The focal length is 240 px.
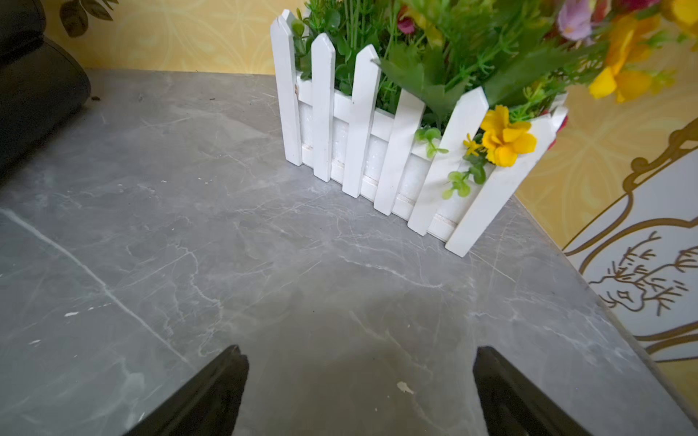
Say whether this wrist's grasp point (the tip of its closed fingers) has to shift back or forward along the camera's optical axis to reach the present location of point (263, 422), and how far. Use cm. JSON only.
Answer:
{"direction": "forward", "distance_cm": 3.6}

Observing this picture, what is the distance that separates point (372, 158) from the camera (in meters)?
0.213

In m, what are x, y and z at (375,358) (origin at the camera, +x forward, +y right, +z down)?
(0.159, 0.012, 0.084)

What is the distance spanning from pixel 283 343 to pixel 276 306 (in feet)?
0.079

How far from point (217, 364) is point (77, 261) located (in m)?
0.172

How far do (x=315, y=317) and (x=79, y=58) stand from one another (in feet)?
1.580

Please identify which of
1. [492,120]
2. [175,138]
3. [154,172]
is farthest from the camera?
[175,138]

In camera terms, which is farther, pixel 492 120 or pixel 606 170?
pixel 606 170

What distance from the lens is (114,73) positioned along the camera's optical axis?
31.7cm

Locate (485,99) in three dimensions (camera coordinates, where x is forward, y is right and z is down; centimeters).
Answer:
(13.5, 7.1, -6.1)

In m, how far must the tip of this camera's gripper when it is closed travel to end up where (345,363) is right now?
0.069

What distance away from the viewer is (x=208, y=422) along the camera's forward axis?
0.080 meters

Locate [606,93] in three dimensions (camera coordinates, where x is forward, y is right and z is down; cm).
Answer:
(12.2, 12.5, -5.8)

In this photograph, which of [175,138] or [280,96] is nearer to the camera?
[280,96]

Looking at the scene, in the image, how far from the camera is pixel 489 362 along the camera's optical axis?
86mm

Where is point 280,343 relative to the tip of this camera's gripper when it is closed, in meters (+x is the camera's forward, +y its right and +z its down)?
(0.061, -0.049, 0.023)

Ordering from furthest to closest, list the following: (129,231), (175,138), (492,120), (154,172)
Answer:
(175,138) → (154,172) → (129,231) → (492,120)

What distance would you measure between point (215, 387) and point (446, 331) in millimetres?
149

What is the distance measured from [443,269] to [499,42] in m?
0.150

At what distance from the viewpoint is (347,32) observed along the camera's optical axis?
0.170 meters

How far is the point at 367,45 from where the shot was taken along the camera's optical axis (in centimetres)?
16.7

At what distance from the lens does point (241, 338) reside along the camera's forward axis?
0.154 metres

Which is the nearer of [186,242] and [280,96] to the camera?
[186,242]

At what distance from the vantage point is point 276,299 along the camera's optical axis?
0.172 m

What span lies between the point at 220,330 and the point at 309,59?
19.4 cm

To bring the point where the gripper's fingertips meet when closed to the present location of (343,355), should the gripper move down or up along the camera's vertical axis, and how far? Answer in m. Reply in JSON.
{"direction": "down", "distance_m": 0.031}

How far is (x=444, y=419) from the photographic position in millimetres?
144
